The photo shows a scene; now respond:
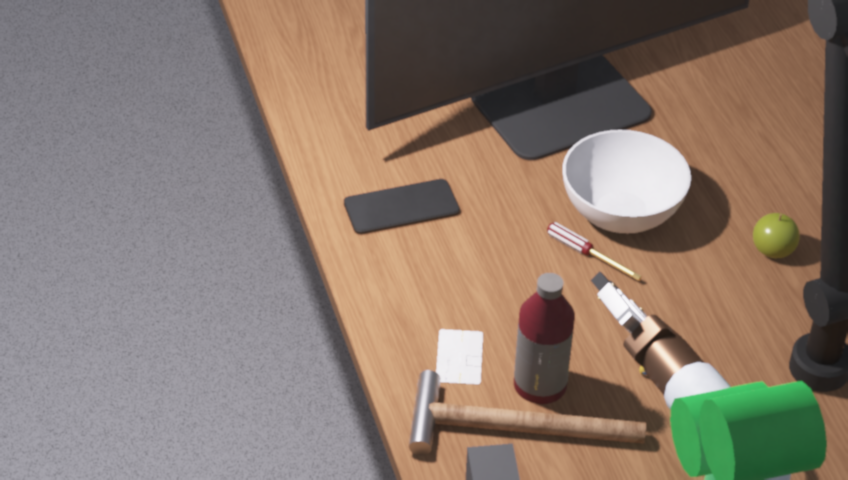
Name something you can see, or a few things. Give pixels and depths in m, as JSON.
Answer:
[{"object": "screwdriver", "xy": [584, 247], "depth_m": 2.335}, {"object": "hammer", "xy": [506, 420], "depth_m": 2.116}]

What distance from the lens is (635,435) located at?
2.107 meters

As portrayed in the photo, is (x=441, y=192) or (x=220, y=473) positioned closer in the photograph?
(x=441, y=192)

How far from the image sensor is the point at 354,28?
2.677 metres

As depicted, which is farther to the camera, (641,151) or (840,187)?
(641,151)

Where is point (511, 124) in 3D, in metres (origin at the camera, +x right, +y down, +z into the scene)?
(0.123, -0.162, 2.513)

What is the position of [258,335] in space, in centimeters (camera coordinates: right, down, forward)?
(-28.9, 16.7, 313.4)

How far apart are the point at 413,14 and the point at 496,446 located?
590 mm

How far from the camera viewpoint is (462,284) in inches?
90.72

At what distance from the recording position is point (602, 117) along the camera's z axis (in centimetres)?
252.8

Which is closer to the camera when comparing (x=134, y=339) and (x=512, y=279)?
(x=512, y=279)

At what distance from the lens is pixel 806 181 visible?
2456mm

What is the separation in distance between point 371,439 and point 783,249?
3.002 ft

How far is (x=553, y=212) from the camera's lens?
7.883 ft

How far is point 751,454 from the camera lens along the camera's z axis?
4.856 feet

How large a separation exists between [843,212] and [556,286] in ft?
1.102

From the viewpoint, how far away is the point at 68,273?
3232 millimetres

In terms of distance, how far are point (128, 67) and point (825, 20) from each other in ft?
6.597
